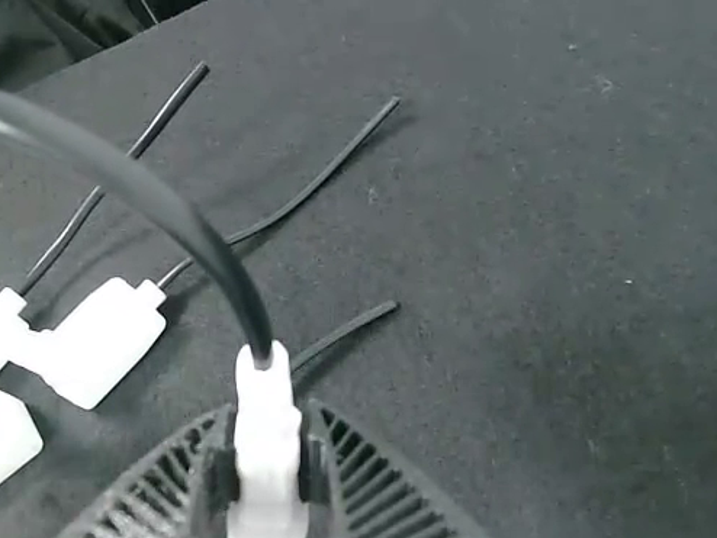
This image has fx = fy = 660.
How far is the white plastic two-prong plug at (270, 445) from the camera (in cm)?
12.2
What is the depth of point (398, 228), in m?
0.257
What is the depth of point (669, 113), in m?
0.239
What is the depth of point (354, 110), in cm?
29.1
